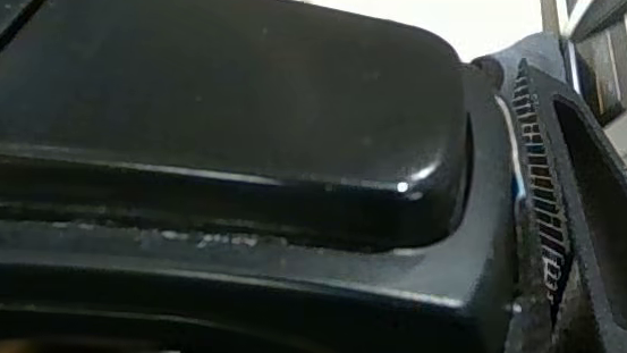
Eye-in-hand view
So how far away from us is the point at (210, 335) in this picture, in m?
0.066 m.

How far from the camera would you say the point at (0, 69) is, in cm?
7.0 cm.

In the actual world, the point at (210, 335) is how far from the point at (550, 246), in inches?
1.7 in.

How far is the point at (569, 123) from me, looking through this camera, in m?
0.103 m.

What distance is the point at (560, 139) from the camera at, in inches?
3.8 in.

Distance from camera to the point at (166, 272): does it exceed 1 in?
Yes.

